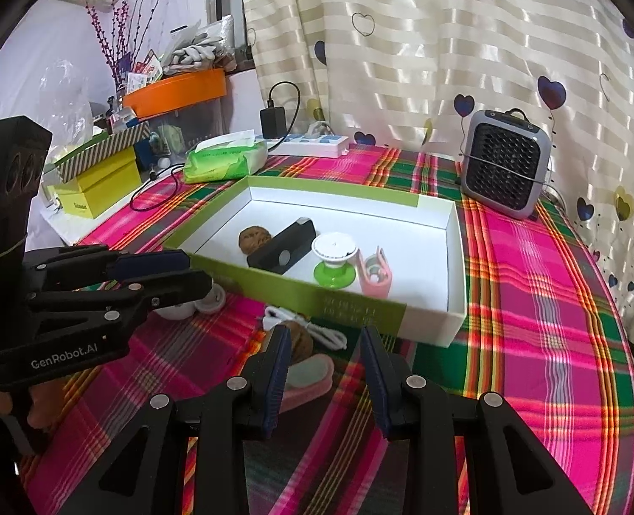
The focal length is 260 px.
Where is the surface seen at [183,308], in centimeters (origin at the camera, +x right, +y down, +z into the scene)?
(-10.0, 3.7, 17.4)

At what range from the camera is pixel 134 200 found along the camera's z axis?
0.39 m

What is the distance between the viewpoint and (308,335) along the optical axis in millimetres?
147

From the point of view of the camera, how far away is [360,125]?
0.49 m

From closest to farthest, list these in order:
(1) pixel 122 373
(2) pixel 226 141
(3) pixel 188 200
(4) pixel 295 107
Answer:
(1) pixel 122 373
(3) pixel 188 200
(2) pixel 226 141
(4) pixel 295 107

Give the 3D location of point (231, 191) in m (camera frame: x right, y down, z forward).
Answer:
(-0.098, -0.077, 0.283)

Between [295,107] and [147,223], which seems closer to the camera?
[147,223]

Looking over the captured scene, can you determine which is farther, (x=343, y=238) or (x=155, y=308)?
(x=343, y=238)

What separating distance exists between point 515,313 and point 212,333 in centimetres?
23.9

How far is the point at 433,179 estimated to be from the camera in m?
0.36

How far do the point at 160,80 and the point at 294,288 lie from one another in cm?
55.8

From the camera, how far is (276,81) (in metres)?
0.48

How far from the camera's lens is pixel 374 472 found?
0.321 feet

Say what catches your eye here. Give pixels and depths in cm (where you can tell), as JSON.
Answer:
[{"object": "orange tub", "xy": [176, 91], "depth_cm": 41.3}, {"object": "white cable", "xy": [311, 326]}, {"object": "loose walnut", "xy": [301, 345], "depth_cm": 13.9}]

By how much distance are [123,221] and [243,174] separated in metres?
0.21

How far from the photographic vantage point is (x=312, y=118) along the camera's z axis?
51.6 centimetres

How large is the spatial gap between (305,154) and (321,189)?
0.717ft

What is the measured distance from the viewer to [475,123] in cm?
26.2
